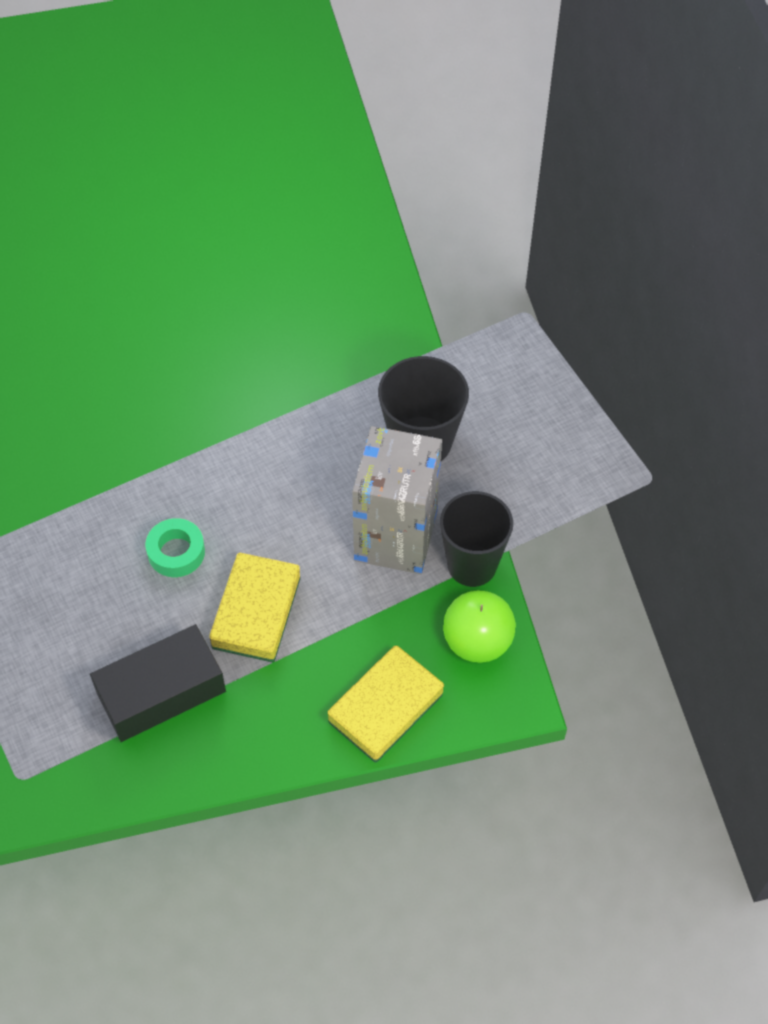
Input: From this vantage point, how far off is the box @ <396, 499>?
A: 2.92 m B: 0.67 m C: 1.40 m
Output: C
Input: Which sits closer to the camera, the spot at pixel <666, 861> or the sponge @ <255, 607>, in this frame?
A: the sponge @ <255, 607> B: the spot at pixel <666, 861>
Output: A
Input: Depth estimate for the cup @ <475, 532>, please.
A: 1.50 m B: 0.94 m C: 0.59 m
Output: A
Input: Is distance camera to the spot at pixel <263, 929> smaller than 5 m?
A: Yes B: No
Output: A
Input: The spot at pixel <719, 679> vs the spot at pixel <495, 550>, which is nearer the lens?
A: the spot at pixel <719, 679> B: the spot at pixel <495, 550>
Output: B
Input: Is the separation between the spot at pixel <202, 662> and the camera under 3.5 m?
A: Yes B: No
Output: A
Input: How far into the scene is the spot at pixel <392, 782>, counting from the camera?
A: 2.17 m B: 1.18 m C: 0.64 m
Output: A
Input: Depth to the spot at pixel <698, 852>, please.
A: 2.12 m B: 3.37 m
Output: A
